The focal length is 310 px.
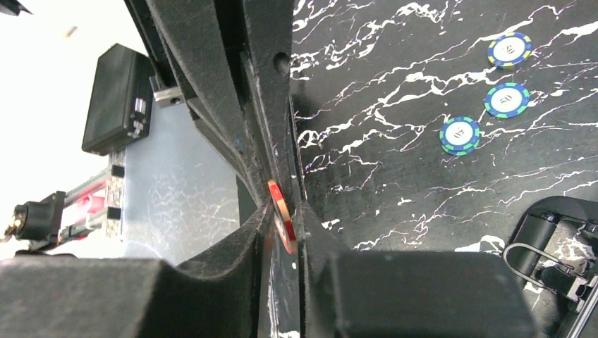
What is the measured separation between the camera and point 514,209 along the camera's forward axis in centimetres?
29.8

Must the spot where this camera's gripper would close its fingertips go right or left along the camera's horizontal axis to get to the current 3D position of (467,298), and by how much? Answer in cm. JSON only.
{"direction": "right", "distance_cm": 2.5}

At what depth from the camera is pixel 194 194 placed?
22.78 inches

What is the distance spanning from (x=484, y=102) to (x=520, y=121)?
4.1 centimetres

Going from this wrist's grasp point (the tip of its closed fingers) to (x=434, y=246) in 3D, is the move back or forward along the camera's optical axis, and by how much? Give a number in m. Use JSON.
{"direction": "forward", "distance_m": 0.181}

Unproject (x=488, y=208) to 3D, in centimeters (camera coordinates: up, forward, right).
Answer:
(-3.7, 31.1, 19.3)

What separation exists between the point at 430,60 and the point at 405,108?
0.223ft

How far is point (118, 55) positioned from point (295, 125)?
612mm

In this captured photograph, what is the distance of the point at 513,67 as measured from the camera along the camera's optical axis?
32.7cm

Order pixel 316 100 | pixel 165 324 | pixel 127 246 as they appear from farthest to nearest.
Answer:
pixel 127 246
pixel 316 100
pixel 165 324

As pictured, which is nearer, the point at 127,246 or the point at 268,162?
the point at 268,162

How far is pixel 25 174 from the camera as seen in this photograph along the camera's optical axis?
840 millimetres

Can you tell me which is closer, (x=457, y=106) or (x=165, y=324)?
(x=165, y=324)

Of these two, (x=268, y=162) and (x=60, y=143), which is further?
(x=60, y=143)

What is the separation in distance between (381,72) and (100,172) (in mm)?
739

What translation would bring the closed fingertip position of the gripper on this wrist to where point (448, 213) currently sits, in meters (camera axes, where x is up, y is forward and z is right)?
(-0.027, 0.181, 0.170)

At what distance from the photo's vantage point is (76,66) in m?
0.941

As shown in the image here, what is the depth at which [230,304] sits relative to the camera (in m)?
0.068

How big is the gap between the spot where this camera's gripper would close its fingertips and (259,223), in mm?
32

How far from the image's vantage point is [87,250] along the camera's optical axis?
0.765 m

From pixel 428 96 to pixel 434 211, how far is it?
14.2 centimetres

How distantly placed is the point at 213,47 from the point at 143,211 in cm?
64.2

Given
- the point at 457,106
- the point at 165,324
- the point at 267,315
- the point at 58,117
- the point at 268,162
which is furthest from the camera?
the point at 58,117

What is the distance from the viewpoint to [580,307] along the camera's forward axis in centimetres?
22.1

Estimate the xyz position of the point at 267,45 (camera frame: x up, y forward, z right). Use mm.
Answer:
(52, 124, -13)

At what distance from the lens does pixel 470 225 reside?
316 mm

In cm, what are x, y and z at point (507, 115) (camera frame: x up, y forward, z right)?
(5.9, 31.8, 21.8)
